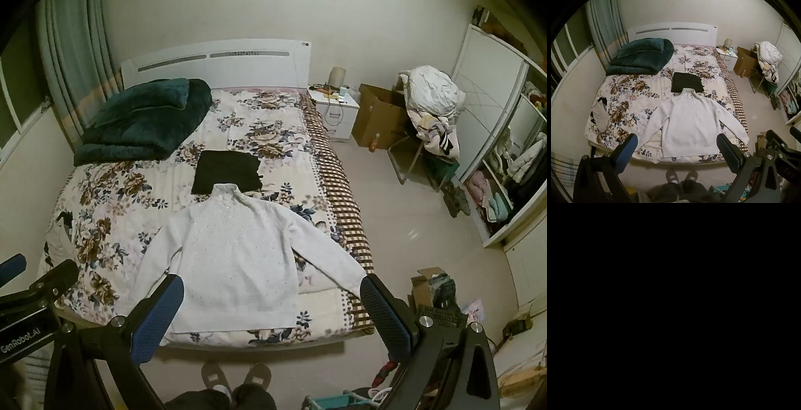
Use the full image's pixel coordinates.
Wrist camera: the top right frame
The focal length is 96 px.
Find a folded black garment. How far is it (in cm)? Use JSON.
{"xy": [687, 84], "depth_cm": 90.7}
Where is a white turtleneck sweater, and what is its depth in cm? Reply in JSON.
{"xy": [690, 123], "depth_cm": 71.4}
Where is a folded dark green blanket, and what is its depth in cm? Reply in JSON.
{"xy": [641, 58], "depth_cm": 98.0}
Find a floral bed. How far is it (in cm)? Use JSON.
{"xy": [632, 93], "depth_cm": 87.4}
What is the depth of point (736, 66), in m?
1.700
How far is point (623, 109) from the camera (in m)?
0.783
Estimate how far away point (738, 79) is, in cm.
171.0
